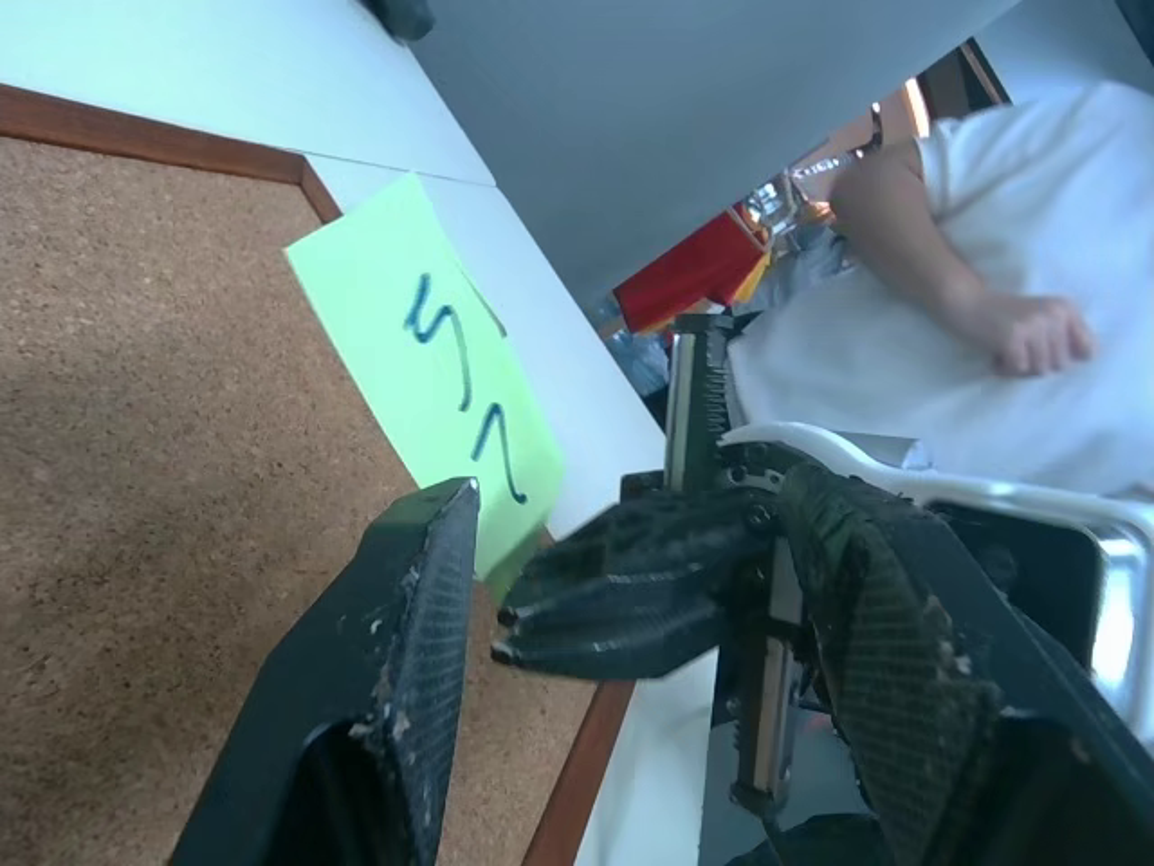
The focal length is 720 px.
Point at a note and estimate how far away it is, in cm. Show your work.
Position in the image: (442, 361)
Edge pixels: (348, 215), (534, 535)
Apparent size = sqrt((534 - 348)**2 + (535 - 215)**2) = 370 px
Real size ~ 7.0 cm
Depth = focal length * real size / apparent size = 720 * 7.0 / 370 = 13.6 cm
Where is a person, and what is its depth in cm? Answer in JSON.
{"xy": [936, 307], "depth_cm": 79.2}
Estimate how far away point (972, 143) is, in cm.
78.0
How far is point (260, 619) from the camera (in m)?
0.18
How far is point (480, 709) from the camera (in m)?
0.23
